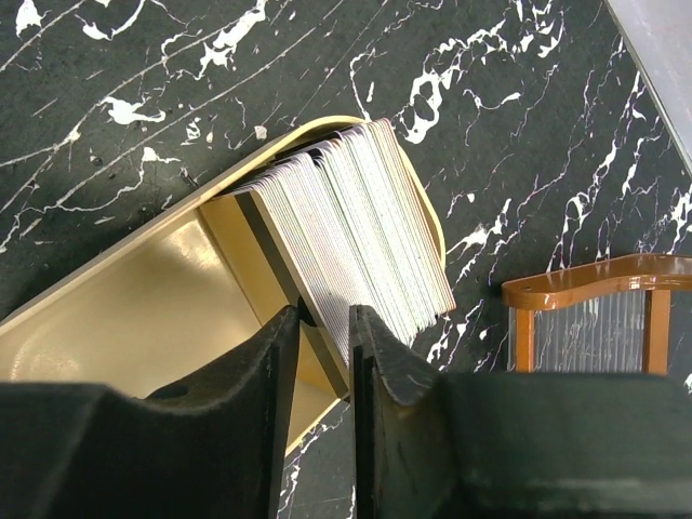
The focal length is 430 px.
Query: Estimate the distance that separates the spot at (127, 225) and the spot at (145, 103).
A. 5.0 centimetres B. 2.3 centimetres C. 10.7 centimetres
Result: A
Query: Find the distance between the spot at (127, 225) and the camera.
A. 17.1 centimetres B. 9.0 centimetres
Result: A
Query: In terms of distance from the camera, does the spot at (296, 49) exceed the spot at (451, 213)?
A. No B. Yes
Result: A
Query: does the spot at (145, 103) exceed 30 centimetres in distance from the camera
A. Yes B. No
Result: B
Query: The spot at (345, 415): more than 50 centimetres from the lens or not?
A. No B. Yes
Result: A
